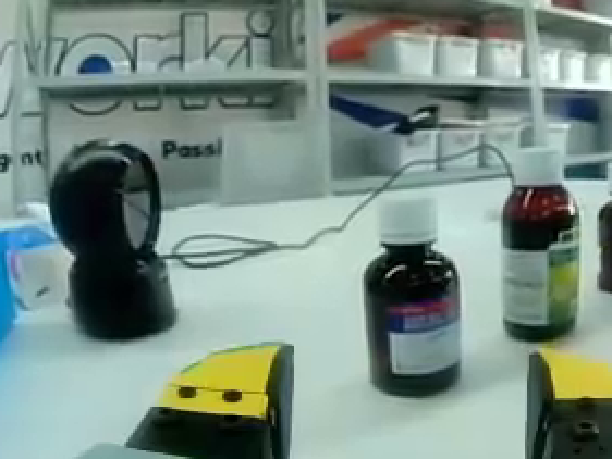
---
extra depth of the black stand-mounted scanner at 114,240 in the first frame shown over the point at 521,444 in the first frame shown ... 138 mm.
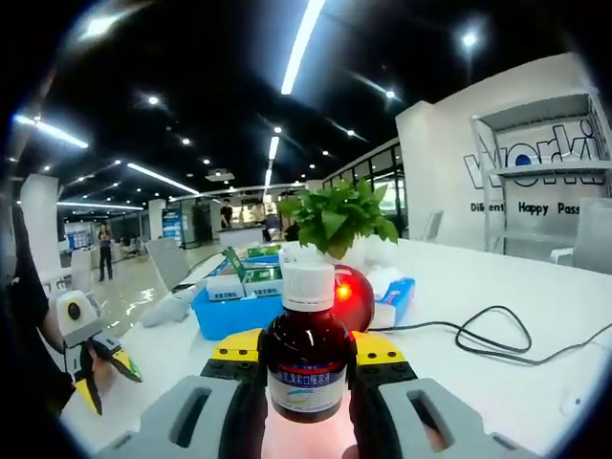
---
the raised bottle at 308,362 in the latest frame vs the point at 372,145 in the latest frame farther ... The point at 372,145 in the latest frame.
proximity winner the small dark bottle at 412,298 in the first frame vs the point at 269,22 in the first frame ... The small dark bottle at 412,298 in the first frame.
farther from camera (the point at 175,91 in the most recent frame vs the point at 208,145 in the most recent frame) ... The point at 208,145 in the most recent frame.
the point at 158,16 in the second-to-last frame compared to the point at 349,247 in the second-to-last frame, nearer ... The point at 349,247 in the second-to-last frame.
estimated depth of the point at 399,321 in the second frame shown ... 313 mm.
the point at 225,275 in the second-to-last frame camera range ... 459 mm.
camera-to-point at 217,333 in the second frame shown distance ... 293 mm.
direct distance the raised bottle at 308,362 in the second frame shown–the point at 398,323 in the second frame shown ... 283 mm.
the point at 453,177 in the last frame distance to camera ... 2206 mm.
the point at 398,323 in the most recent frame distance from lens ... 304 mm.
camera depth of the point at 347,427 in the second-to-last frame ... 191 mm.
